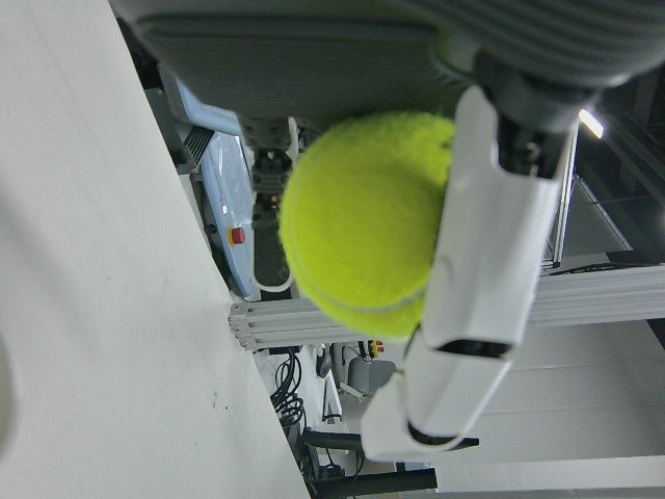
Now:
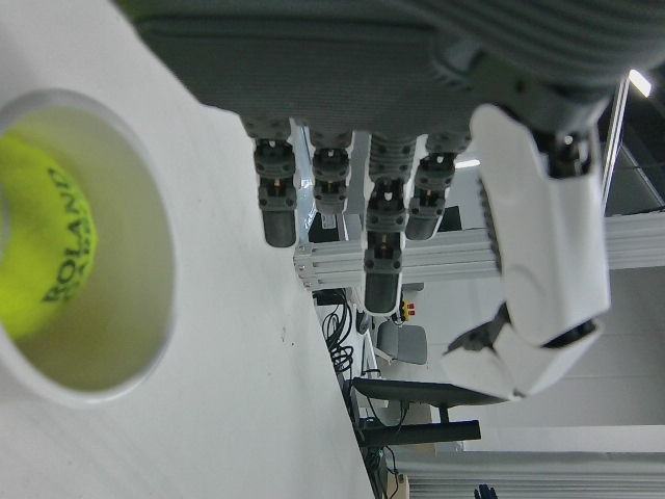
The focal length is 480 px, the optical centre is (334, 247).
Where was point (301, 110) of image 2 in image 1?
on the gripper
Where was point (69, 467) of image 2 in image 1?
out of view
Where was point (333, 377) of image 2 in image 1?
[278, 434]
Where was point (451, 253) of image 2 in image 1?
hidden
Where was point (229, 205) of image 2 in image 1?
[147, 277]
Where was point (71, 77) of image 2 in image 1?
out of view
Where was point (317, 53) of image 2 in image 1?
on the gripper
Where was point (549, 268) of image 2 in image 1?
moved
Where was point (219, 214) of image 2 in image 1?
[134, 289]
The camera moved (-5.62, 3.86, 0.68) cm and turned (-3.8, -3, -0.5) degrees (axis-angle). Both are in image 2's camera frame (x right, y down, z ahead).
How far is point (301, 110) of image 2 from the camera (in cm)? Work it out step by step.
In image 1: it moves with the camera, so can't triangulate
Depth ≈ 9.3 cm
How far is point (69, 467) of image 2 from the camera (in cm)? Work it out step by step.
In image 1: out of view, so can't triangulate
Depth ≈ 25.3 cm
